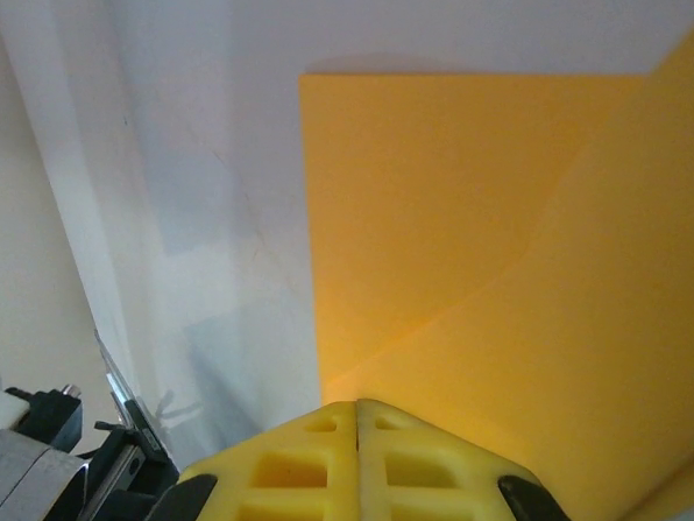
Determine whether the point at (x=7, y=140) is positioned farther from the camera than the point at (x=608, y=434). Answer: Yep.
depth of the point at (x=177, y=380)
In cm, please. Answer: 26.7
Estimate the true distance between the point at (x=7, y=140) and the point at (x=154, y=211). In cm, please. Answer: 53.1
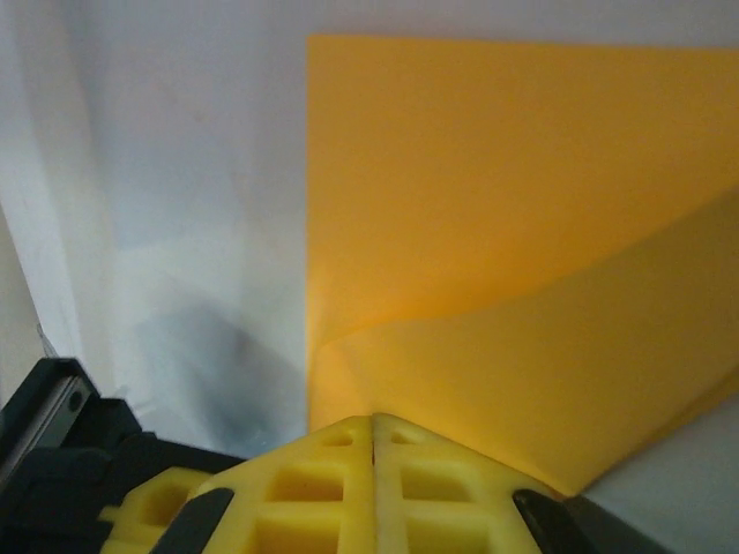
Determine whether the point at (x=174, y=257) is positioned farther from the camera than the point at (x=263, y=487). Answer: Yep.
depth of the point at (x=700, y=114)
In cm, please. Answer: 4.4
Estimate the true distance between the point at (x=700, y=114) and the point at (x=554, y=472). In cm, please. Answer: 5.0
